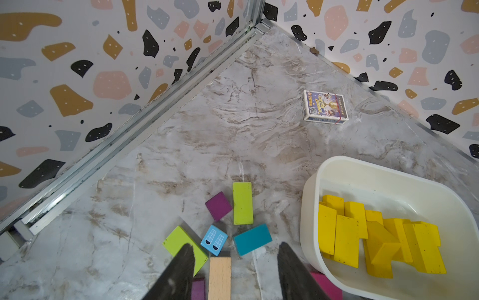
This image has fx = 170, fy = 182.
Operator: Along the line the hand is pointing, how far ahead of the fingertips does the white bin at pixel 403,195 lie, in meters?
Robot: approximately 0.165 meters
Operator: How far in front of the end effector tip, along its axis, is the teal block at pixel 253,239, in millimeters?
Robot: approximately 95 millimeters
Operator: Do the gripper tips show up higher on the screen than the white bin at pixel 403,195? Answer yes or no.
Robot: no
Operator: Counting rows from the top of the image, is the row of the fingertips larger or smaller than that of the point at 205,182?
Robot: larger
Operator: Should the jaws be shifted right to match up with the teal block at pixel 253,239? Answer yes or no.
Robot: yes
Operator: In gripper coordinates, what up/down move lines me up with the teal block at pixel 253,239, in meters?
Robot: 0.110 meters down
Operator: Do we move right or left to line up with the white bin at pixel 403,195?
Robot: right
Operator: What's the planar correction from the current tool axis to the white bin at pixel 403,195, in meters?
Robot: 0.285 meters right, then 0.097 meters down
